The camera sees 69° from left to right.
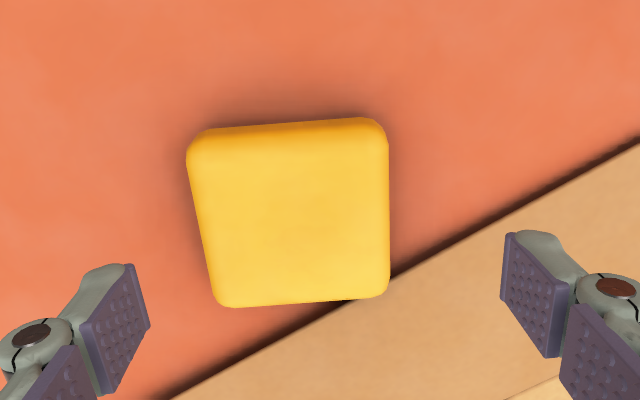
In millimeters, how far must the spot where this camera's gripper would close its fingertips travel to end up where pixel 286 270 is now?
107

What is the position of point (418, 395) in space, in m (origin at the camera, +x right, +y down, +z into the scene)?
(0.066, 0.131, 0.311)

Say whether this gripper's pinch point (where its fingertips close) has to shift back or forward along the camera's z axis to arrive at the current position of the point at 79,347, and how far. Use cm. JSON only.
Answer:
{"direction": "back", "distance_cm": 2.8}

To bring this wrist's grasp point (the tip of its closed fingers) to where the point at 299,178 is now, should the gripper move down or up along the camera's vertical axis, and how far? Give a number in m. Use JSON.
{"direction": "up", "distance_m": 0.034}

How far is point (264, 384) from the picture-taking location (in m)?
0.302

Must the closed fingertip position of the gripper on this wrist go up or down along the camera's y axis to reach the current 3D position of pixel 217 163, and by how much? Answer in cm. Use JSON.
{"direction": "up", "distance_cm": 4.0}

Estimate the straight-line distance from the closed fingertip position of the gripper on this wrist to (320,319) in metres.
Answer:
0.153

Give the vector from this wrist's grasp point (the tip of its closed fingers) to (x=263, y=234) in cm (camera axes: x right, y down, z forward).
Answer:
(-2.9, -0.6, 9.5)

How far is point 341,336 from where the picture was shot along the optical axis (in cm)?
28.8

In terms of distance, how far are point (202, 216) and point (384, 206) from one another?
0.091 metres

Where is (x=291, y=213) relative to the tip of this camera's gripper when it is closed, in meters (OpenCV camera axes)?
(-0.015, -0.017, 0.090)

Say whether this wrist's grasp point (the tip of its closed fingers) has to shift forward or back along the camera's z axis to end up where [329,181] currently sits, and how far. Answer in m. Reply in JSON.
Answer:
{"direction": "forward", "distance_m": 0.084}

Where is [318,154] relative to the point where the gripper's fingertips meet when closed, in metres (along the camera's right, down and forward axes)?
(-0.001, -0.045, 0.078)

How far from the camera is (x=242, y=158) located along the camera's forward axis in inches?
8.53

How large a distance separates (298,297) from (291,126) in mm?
92

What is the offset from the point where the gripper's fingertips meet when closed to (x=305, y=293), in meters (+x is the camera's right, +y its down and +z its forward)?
(-0.008, 0.027, 0.111)

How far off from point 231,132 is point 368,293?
11.1cm

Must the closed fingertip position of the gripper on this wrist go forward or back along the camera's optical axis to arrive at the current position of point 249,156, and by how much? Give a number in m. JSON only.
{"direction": "forward", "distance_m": 0.078}

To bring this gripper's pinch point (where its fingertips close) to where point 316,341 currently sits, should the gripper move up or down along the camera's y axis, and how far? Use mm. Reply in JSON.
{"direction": "down", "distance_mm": 65}

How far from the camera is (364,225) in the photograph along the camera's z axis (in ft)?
0.762
